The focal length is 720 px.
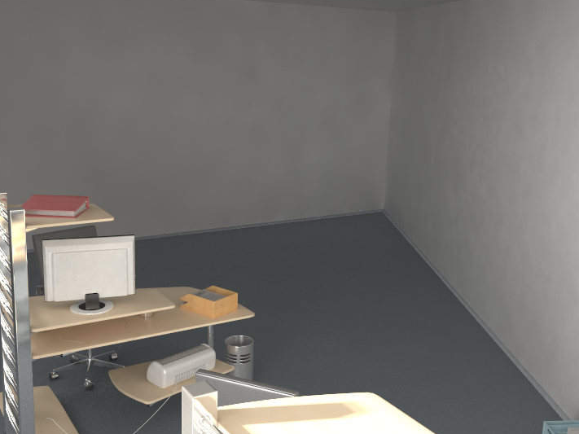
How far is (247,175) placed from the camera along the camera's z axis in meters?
9.77

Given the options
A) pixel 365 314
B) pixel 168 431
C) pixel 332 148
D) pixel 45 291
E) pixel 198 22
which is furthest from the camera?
pixel 332 148

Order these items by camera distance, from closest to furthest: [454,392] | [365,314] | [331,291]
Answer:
[454,392], [365,314], [331,291]

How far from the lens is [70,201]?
424 cm

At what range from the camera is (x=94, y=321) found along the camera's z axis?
4203 mm

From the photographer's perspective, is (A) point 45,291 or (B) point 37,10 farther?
(B) point 37,10

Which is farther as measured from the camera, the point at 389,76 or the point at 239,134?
the point at 389,76

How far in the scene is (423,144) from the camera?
8.86 metres

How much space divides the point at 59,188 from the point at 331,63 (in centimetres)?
403

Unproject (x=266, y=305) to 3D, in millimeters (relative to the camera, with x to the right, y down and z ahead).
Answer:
(-217, 854, 6996)

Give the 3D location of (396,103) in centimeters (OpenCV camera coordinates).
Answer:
(155, -164, 1032)

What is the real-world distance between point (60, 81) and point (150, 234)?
2153 millimetres

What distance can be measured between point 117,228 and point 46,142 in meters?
1.36

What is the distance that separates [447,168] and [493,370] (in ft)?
9.00

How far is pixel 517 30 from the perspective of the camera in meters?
5.89

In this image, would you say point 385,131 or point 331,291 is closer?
point 331,291

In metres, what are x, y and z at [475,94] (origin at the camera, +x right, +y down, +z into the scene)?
(1.81, -1.20, 6.94)

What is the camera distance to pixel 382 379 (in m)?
5.51

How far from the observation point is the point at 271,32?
9479 mm

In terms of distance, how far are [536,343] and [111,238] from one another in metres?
3.27

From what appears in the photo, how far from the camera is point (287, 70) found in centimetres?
973

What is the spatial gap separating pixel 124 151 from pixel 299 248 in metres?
2.43

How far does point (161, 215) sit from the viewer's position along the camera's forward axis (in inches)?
364
